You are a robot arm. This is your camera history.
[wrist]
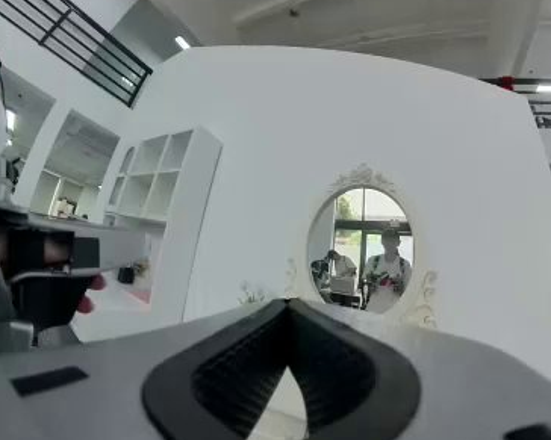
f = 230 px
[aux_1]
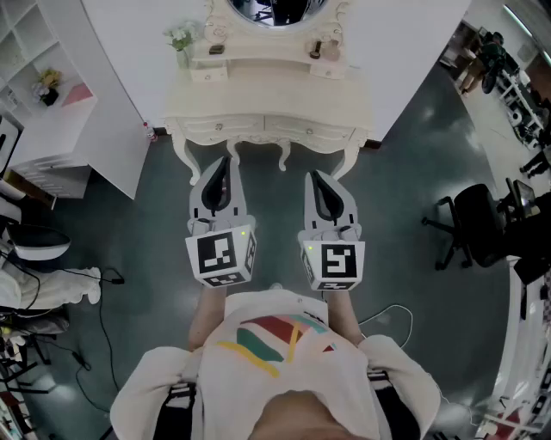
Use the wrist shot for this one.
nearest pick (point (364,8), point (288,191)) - Point (288,191)
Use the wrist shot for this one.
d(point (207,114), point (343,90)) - 3.9 ft
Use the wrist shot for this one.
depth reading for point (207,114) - 6.0 ft
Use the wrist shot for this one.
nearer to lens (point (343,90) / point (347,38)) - Point (343,90)
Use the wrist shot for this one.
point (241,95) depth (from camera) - 5.5 ft
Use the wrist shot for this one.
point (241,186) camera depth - 4.5 ft
